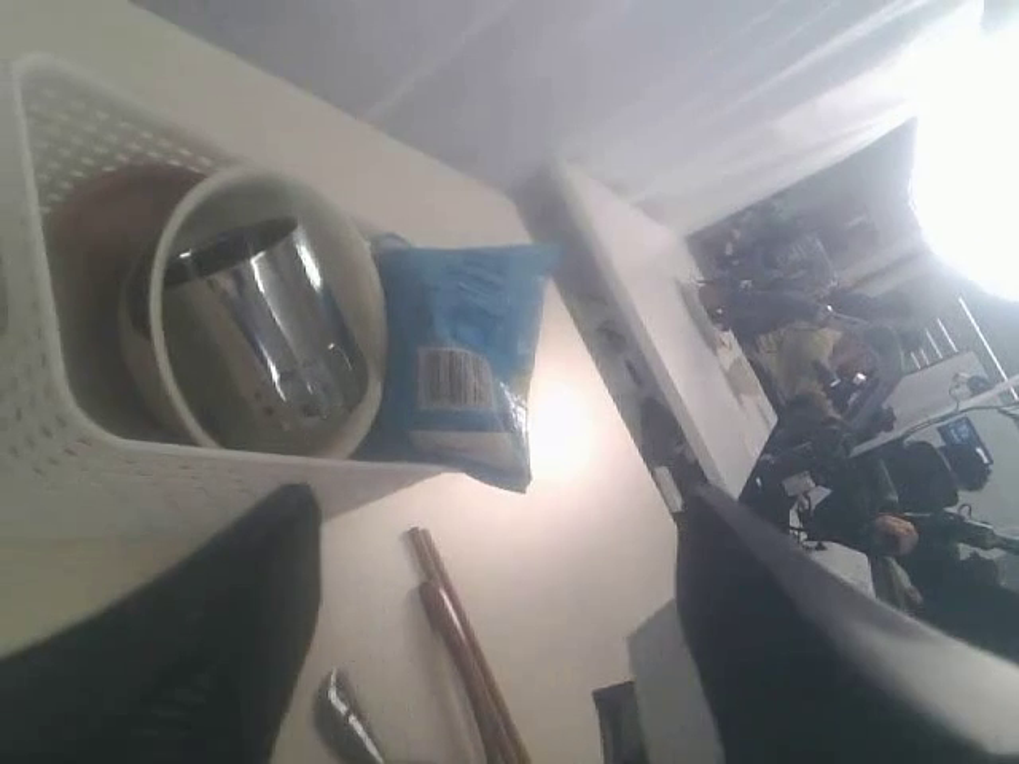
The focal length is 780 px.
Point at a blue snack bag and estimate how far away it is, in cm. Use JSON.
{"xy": [462, 306], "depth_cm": 35.0}
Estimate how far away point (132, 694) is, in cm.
6.2
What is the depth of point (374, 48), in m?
1.02
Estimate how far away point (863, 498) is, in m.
2.23
